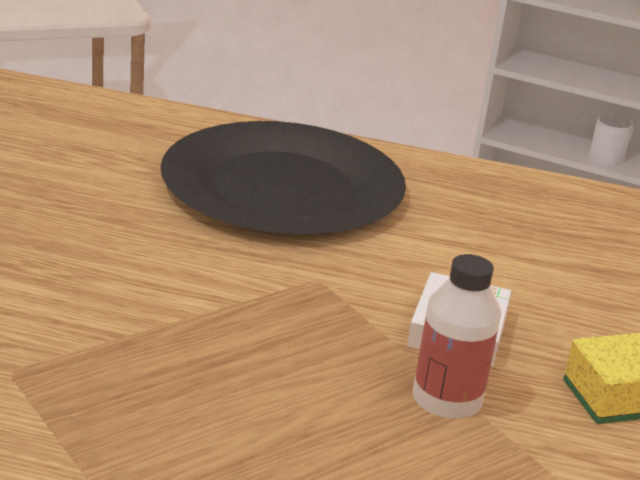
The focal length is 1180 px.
Find which of point <5, 151> and the bottle near <458, 340> lies farther from the camera. Return JSON. Answer: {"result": "point <5, 151>"}
What depth would a depth sensor at the camera report for the plate near <283, 177> in centimeters? Return JSON. Answer: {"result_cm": 118.0}
How far from the camera would you say point <23, 135> is in centimeters? Return JSON. Answer: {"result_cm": 121.3}
what is distance of point <28, 409> to the camera
Measure in centimeters. Return JSON. Answer: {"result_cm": 83.7}
